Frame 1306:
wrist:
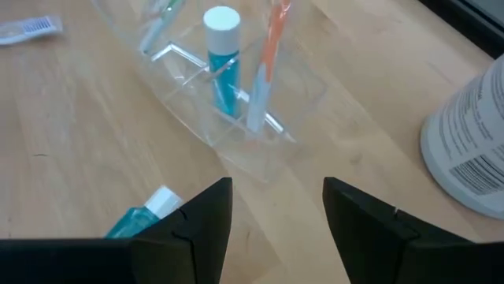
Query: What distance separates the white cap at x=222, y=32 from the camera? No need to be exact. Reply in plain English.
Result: That's 149 mm.
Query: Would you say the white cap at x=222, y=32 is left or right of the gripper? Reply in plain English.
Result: It's left for the white cap at x=222, y=32.
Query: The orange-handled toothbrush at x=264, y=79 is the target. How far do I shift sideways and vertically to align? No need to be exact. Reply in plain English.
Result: Needs 3 mm to the left and 35 mm up to point at the orange-handled toothbrush at x=264, y=79.
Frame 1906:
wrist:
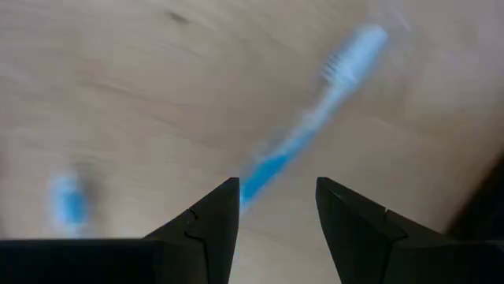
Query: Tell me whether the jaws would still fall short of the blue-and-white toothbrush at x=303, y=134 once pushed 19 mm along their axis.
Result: Yes.
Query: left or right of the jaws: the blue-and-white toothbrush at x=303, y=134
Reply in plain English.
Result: Should be right.
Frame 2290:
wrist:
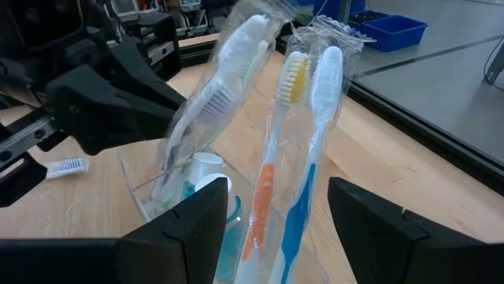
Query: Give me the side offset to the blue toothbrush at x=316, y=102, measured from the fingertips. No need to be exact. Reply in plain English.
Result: Roughly 19 mm to the right for the blue toothbrush at x=316, y=102.
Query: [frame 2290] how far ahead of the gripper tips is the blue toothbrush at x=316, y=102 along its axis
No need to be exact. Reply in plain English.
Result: It's 22 mm.
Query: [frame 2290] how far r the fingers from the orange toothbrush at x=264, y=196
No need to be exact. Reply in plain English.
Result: Around 44 mm, I'd say.
